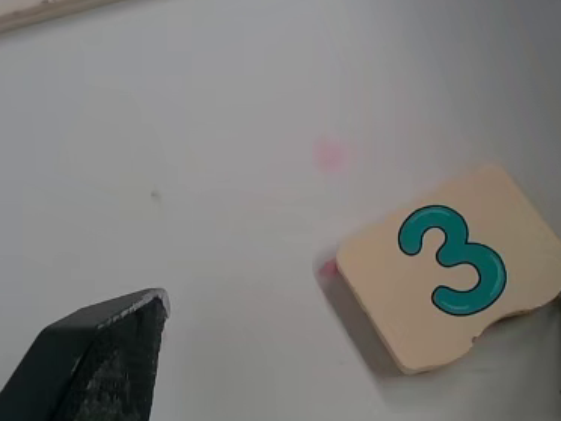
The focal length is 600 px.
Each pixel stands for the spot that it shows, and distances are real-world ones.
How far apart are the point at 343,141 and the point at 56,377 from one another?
0.07 m

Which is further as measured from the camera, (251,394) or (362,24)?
(362,24)

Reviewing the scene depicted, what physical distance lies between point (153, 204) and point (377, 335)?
0.162 feet

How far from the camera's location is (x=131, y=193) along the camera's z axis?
11.7 cm

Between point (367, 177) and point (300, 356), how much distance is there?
36 mm

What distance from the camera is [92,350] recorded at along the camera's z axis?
0.233 ft

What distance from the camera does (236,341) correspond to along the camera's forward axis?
10.2 centimetres

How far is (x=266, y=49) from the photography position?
12.9cm

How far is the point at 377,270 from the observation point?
10.4 centimetres

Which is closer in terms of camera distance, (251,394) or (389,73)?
(251,394)

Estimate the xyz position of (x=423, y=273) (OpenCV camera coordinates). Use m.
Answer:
(0.025, 0.011, 0.103)

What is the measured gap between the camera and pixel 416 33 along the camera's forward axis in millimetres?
126

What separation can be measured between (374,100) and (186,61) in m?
0.04

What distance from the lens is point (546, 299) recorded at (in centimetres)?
9.8

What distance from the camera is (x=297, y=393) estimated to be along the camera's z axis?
9.7 cm

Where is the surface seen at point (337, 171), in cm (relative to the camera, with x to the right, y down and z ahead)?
(1.1, -0.7, 11.4)

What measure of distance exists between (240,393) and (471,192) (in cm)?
5.5

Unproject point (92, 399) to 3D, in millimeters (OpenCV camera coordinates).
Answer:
(-22, 22, 69)

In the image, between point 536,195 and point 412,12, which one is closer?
point 536,195

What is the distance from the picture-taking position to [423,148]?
0.374 feet

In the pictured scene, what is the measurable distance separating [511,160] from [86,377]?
84 mm
